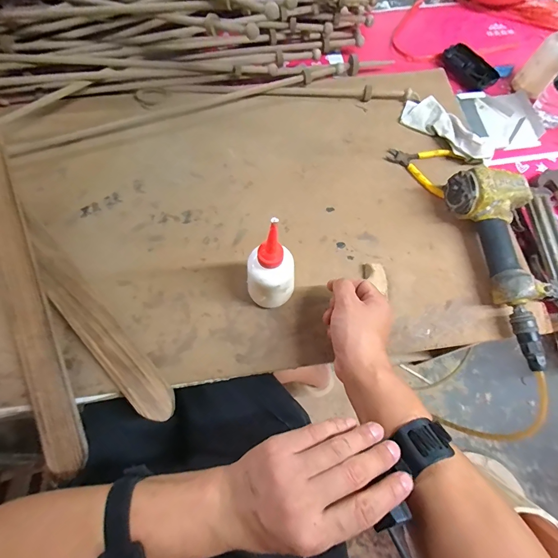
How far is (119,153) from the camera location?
0.556m

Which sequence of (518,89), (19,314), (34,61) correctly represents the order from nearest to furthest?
(19,314), (34,61), (518,89)

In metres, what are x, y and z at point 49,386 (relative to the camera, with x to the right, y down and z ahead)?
(-0.278, 0.131, 0.404)

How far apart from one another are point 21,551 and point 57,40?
71.3 cm

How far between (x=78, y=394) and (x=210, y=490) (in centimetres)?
24.2

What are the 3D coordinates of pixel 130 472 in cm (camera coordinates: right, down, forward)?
(-14.1, 18.4, 31.7)

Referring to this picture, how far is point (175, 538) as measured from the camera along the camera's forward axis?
0.880ft

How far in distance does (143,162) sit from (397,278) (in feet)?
1.448

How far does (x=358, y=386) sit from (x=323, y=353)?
0.109 m

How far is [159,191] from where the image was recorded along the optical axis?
1.708 ft

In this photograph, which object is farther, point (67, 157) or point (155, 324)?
point (67, 157)

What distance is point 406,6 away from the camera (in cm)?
70.2

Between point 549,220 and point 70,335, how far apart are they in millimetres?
686

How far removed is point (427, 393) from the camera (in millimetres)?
1013

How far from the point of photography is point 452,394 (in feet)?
3.323

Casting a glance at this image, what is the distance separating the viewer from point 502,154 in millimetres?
561

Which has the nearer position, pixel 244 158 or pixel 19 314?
pixel 19 314

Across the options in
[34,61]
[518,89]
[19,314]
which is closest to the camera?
[19,314]

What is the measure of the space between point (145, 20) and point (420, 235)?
1.950ft

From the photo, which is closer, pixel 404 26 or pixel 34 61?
pixel 34 61

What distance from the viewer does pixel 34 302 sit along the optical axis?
16.49 inches

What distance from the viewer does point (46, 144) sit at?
53.9cm

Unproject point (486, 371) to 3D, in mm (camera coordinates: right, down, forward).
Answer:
(650, 288, 1042)
